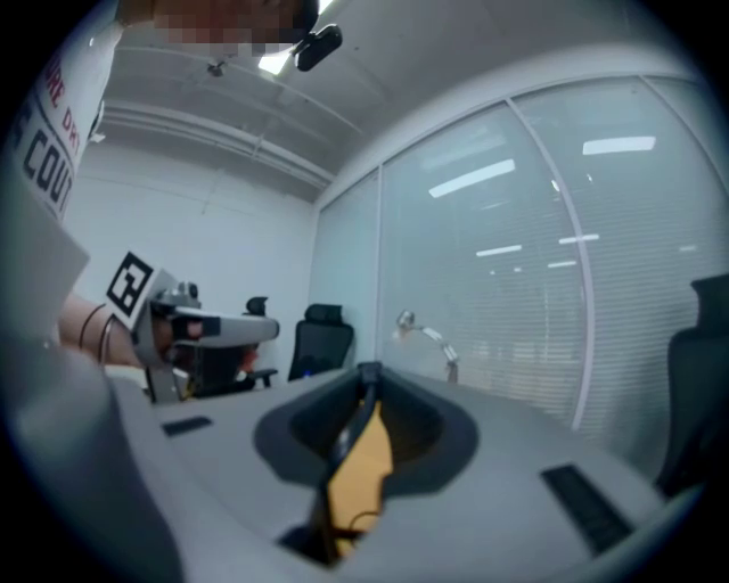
**Which is nearer in depth, the surface at (338, 232) or the surface at (402, 337)?**
surface at (402, 337)

**If I'm looking through this camera, how far away is the surface at (426, 228)? Report lengths in m. Round it. Leave out the unit.**
0.9

**How far off is the surface at (481, 152) from whoever took this picture? Report lengths in m. Round it. Leave out the unit.**
0.7

